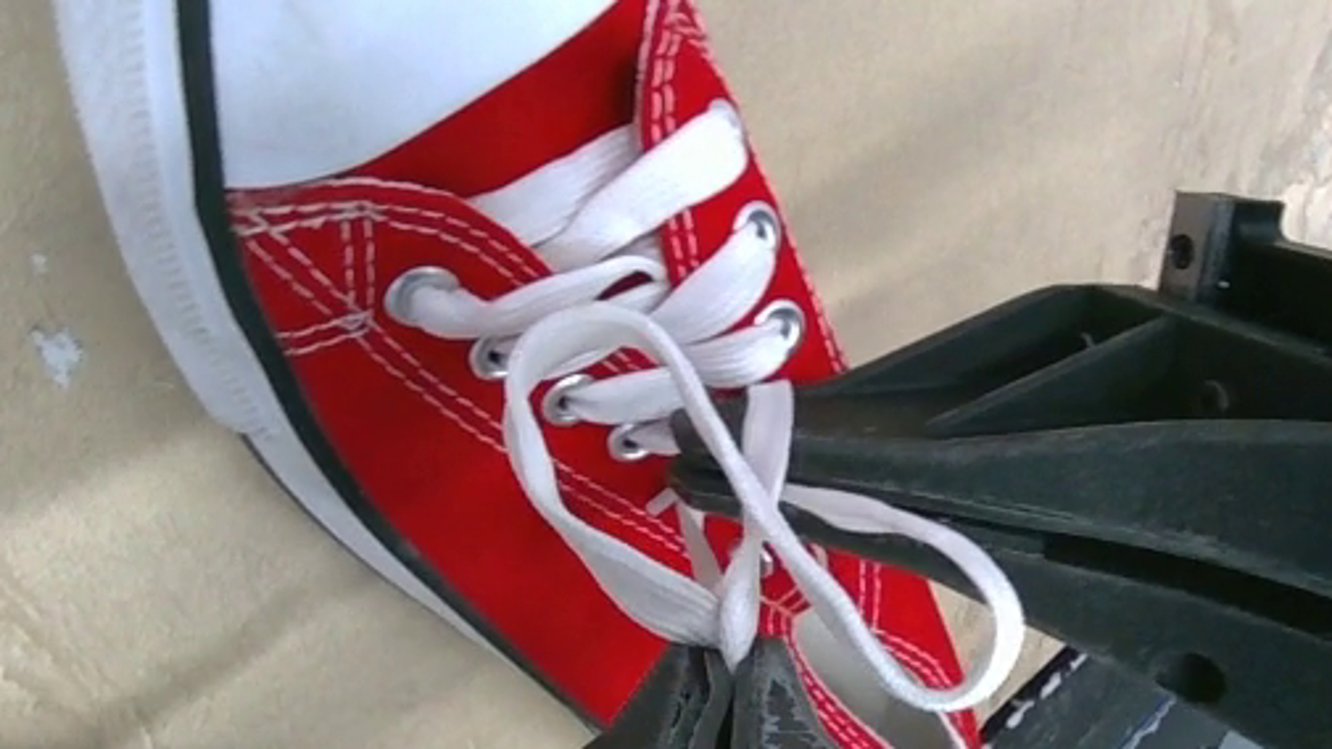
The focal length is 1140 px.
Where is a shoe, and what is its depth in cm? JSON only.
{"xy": [460, 259], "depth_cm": 14.9}
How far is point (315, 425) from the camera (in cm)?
15.1
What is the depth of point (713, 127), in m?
0.159
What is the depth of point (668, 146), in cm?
15.6
